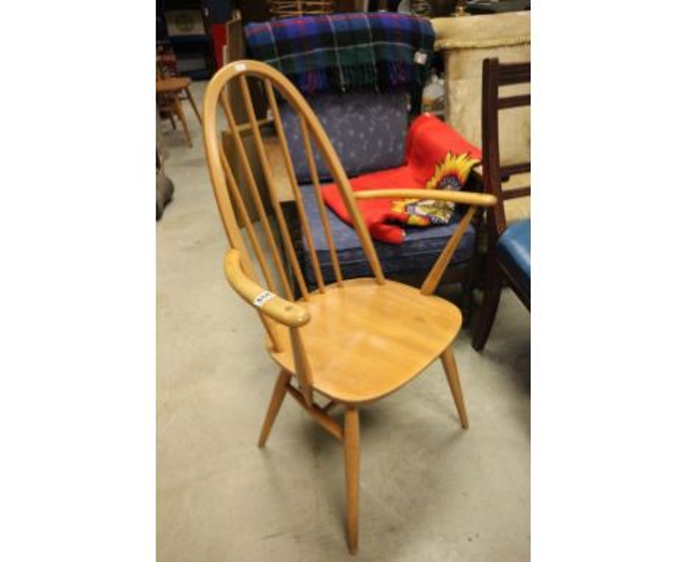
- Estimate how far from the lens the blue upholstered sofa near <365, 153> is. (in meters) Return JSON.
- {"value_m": 2.059}
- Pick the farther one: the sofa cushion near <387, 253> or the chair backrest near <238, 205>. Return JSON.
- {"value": "sofa cushion"}
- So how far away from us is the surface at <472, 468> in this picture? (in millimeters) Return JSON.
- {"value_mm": 1498}
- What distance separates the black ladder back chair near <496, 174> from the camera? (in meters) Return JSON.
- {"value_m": 1.581}
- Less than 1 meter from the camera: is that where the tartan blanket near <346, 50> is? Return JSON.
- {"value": false}
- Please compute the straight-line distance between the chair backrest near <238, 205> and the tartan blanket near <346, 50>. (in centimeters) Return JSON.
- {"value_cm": 93.1}
